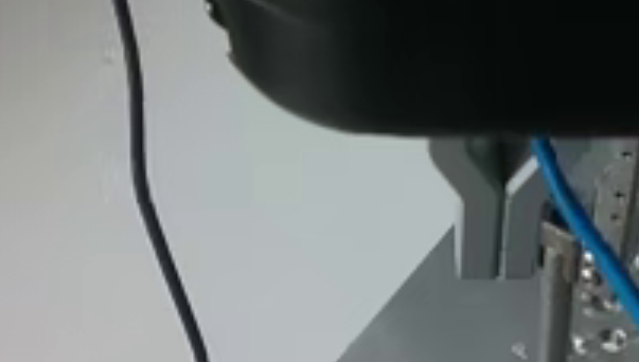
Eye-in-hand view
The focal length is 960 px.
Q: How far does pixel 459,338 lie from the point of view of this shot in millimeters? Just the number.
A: 324
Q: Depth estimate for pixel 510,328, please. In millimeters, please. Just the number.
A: 323
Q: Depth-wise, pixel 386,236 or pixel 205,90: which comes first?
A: pixel 386,236
